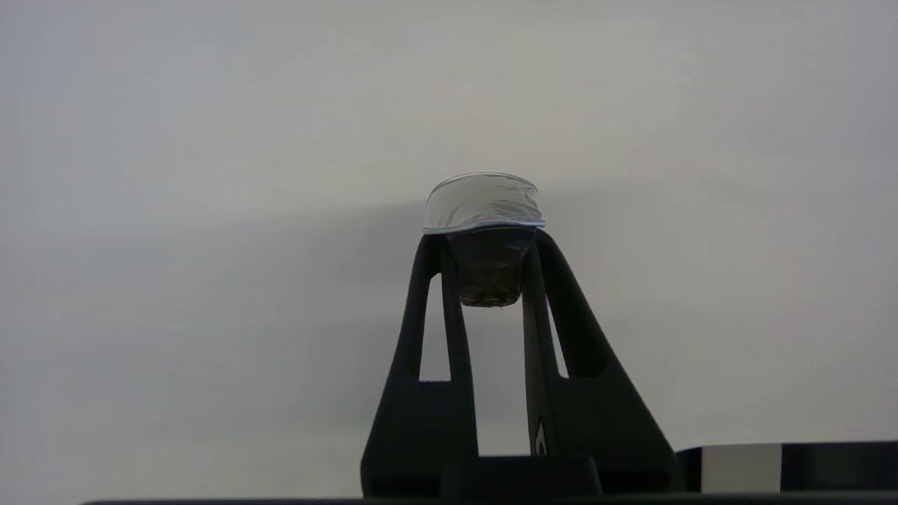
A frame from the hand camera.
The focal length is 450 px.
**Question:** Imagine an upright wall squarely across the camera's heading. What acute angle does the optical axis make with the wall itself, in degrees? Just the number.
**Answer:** 13

